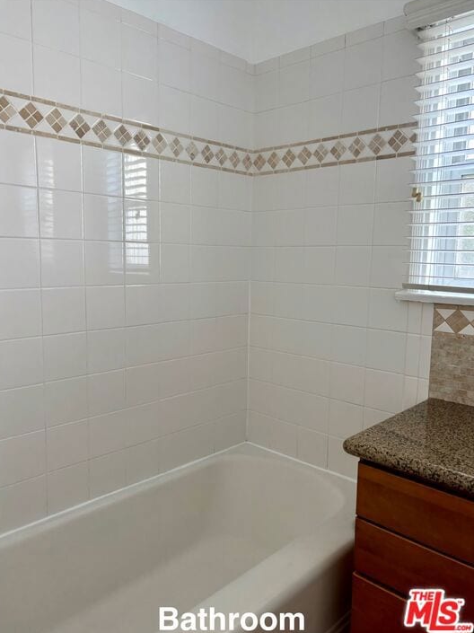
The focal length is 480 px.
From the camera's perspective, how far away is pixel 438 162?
1.72m

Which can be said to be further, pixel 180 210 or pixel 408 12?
pixel 180 210

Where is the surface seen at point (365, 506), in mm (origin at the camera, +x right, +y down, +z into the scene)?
(367, 542, 1354)

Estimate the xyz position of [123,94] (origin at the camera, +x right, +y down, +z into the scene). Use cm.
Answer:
(-42, -81, 175)

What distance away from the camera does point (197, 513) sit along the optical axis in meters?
2.10

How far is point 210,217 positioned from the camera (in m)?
2.11

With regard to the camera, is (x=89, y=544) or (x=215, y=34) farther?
(x=215, y=34)

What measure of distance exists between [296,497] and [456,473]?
1.03m

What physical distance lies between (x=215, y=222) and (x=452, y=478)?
1.41 metres

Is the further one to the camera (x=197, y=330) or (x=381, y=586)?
(x=197, y=330)

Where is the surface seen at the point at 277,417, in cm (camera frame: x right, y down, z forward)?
(19, 48, 227)

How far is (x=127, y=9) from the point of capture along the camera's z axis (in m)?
1.73

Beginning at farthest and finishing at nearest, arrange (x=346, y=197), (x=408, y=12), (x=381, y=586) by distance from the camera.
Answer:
(x=346, y=197), (x=408, y=12), (x=381, y=586)

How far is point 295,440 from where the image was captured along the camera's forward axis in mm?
2199

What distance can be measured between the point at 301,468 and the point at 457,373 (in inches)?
31.5

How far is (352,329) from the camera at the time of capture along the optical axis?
196 cm

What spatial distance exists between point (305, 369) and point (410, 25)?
4.46 feet

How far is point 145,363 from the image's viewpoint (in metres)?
1.93

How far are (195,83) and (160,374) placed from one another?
1222 millimetres

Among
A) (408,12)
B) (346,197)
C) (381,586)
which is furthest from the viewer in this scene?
(346,197)

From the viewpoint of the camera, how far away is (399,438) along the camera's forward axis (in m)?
1.38

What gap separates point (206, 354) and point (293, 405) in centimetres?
46

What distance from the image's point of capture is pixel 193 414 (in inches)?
84.1
